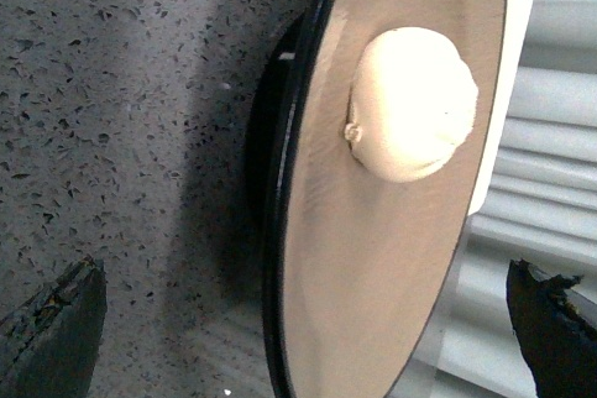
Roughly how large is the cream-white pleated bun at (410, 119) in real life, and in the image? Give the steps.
Real size ~ 5.4 cm
Edge pixels: (399, 181), (426, 30)
Size in the image = sqrt((426 - 399)**2 + (181 - 30)**2) = 153 px
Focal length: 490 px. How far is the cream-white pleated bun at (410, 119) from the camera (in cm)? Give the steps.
Depth = focal length * real size / size in the image = 490 * 5.4 / 153 = 17.3 cm
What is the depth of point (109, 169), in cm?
12.5
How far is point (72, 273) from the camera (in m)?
0.091
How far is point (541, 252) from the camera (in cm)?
58.3
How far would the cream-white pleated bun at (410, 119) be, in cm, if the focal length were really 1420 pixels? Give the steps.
Depth = focal length * real size / size in the image = 1420 * 5.4 / 153 = 50.1 cm
